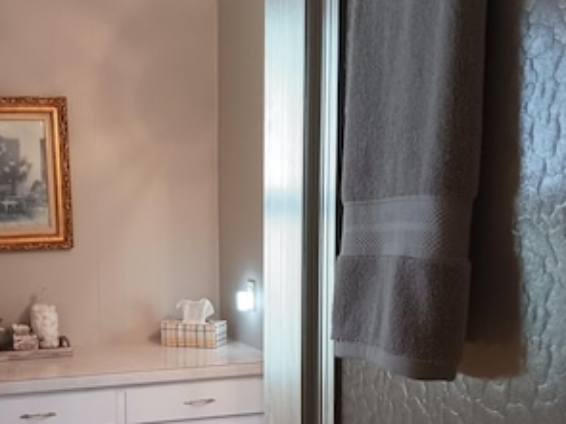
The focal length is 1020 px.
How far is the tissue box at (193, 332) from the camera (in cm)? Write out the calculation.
Endpoints: (159, 333), (227, 334)
Actual size ≈ 24.4 cm
Size in the image = √((227 - 159)² + (334 - 333)²) = 68 px
Distance from the camera = focal length · actual size / size in the image = 1020 · 24.4 / 68 = 366.0 cm
